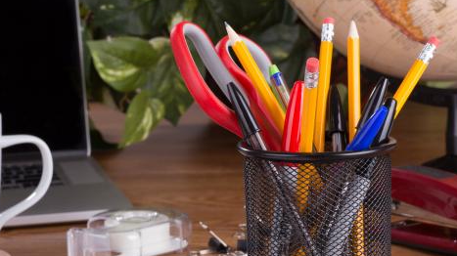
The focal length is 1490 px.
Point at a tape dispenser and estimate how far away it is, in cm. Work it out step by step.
Position in the image: (128, 236)
Endpoints: (68, 246), (191, 227)
Size in the image = √((191 − 68)² + (246 − 227)²) = 124 px
Actual size ≈ 9.1 cm
Distance = focal length × actual size / size in the image = 1490 × 9.1 / 124 = 109.3 cm
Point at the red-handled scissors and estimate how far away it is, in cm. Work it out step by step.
Position in the image: (221, 78)
Endpoints: (175, 25), (279, 149)
Size in the image = √((279 − 175)² + (149 − 25)²) = 162 px
Actual size ≈ 10.1 cm
Distance = focal length × actual size / size in the image = 1490 × 10.1 / 162 = 92.9 cm
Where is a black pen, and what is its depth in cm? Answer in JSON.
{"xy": [281, 188], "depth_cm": 87.9}
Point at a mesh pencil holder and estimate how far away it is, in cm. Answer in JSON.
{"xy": [318, 234], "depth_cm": 87.6}
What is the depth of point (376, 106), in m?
0.89
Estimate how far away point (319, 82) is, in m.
0.90
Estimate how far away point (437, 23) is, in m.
1.12
